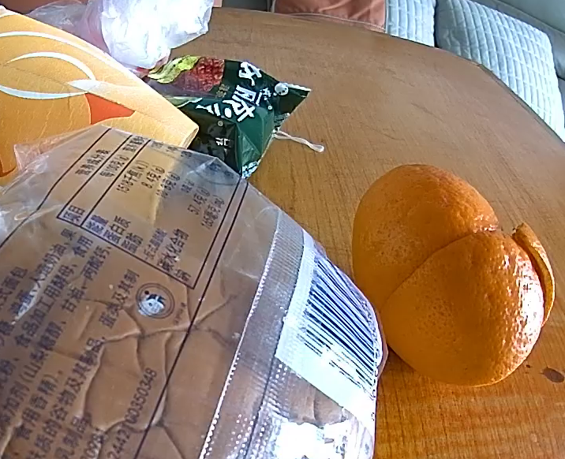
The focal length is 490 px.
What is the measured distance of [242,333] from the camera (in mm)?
74

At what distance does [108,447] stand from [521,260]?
0.11 meters

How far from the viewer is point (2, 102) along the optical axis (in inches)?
4.77

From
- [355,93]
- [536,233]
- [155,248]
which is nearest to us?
[155,248]

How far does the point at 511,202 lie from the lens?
26.0cm

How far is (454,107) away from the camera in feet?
1.20

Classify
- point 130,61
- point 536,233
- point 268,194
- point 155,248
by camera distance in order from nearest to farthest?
point 155,248
point 130,61
point 268,194
point 536,233

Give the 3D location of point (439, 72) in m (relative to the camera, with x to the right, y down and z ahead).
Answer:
(0.158, -0.157, 0.440)

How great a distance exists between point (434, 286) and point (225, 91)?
0.12 m

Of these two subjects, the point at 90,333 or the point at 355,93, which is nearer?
the point at 90,333

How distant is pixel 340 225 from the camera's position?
0.20 metres

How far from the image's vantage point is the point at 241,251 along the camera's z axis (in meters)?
0.09

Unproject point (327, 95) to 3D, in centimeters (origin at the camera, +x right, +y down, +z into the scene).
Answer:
(3.3, -9.0, 31.7)

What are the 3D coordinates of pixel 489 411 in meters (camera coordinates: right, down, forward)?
(0.071, 0.053, 0.141)

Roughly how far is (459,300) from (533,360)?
0.253 ft

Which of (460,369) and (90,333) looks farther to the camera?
(460,369)

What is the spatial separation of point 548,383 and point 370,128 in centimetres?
17.7

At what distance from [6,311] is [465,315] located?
0.10 m

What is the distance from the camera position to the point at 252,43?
386mm

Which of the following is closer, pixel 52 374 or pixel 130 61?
pixel 52 374

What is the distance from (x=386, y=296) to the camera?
13.4 centimetres

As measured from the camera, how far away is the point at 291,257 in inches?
3.62

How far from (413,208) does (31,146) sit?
103 mm
